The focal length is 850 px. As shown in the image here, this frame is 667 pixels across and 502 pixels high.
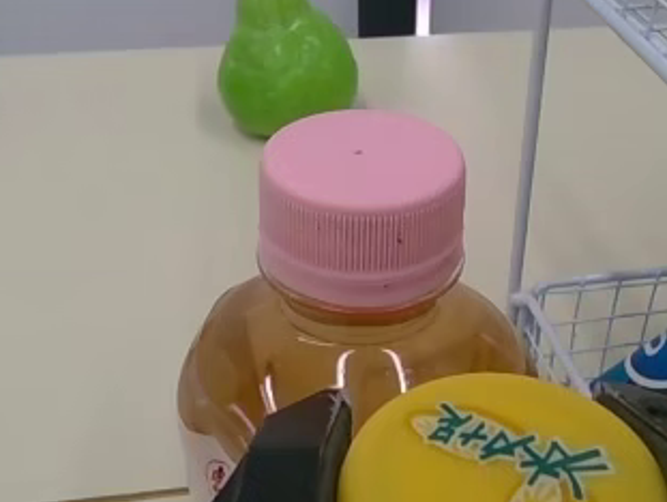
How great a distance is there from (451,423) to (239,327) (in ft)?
0.210

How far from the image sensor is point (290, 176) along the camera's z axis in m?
0.115

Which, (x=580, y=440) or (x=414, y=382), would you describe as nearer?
(x=580, y=440)

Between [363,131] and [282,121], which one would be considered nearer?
[363,131]

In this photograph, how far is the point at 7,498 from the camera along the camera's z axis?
26.2 centimetres

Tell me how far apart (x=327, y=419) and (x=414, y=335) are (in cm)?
3.9

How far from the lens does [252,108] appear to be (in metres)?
0.448

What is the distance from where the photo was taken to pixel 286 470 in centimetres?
7.6

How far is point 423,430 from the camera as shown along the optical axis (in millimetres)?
77

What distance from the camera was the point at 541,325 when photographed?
9.77 inches

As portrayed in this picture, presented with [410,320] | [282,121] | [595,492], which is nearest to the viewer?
[595,492]

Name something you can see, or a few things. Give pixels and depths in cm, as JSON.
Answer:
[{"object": "green pear toy", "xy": [288, 43], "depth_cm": 43.9}]

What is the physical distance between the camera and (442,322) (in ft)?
0.414

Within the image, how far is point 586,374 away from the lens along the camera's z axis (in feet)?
0.952

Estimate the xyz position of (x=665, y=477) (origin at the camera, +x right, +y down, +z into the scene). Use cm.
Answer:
(3.1, 2.1, 7.5)

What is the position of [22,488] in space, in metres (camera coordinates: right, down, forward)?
(-0.097, 0.074, 0.265)

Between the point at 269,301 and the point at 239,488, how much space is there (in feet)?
0.202
